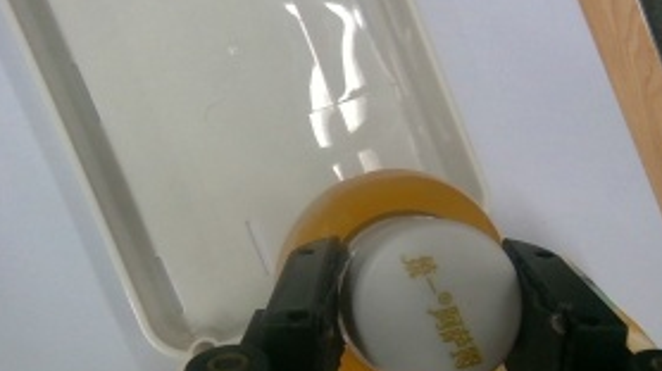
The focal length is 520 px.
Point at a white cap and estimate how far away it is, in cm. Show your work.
Location: (429, 288)
Endpoints: (341, 305), (520, 305)
Size in pixels = 520 - 341 = 179 px
Real size ≈ 3.2 cm
Depth = focal length * real size / size in pixels = 520 * 3.2 / 179 = 9.3 cm
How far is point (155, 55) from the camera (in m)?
0.295
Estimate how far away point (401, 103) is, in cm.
33.4
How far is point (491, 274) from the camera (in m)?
0.092
